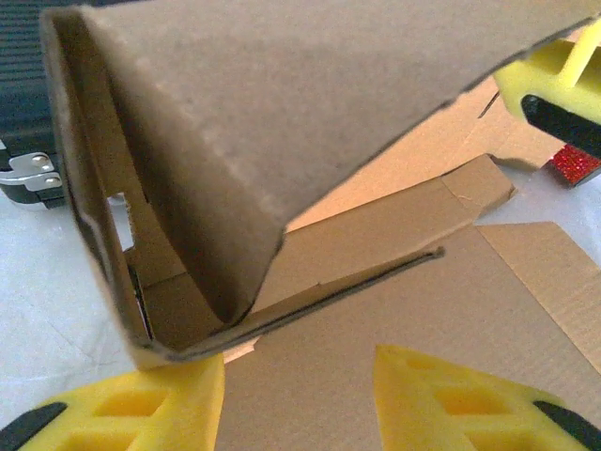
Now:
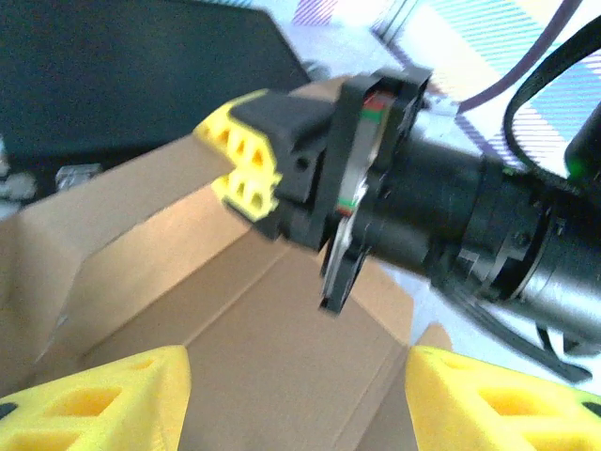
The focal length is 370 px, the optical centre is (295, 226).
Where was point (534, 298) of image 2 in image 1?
out of view
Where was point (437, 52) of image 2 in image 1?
out of view
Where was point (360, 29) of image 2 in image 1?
out of view
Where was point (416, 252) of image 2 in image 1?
out of view
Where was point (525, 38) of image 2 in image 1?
out of view
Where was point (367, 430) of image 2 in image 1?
out of view
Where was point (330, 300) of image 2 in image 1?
moved
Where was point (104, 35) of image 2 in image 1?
out of view
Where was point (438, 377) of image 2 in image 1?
on the gripper
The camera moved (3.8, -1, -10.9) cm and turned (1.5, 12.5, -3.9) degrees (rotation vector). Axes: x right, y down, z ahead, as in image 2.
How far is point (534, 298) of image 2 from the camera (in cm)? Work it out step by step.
In image 1: out of view, so can't triangulate
Estimated depth ~ 12.4 cm
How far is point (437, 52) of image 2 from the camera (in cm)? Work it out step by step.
In image 1: out of view, so can't triangulate
Estimated depth ~ 69.6 cm
